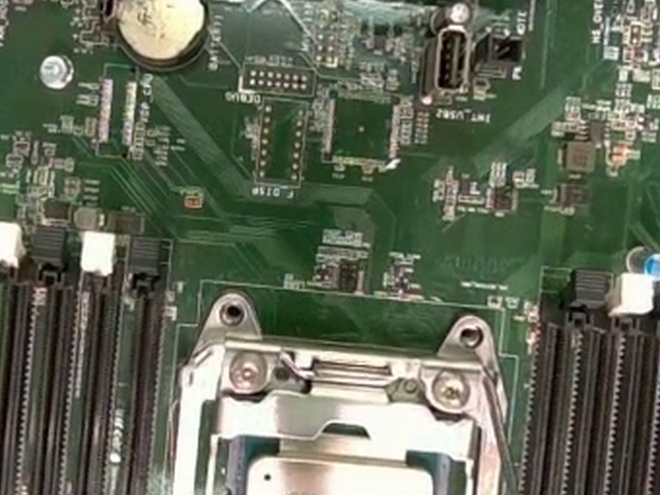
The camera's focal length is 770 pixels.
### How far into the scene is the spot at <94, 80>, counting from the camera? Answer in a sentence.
It's about 17.4 cm away.

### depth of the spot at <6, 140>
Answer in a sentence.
That's 17.2 cm.

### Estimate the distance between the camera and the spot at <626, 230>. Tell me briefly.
Somewhere near 18.7 cm.

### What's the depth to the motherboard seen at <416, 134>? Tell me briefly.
Estimated at 18.2 cm.

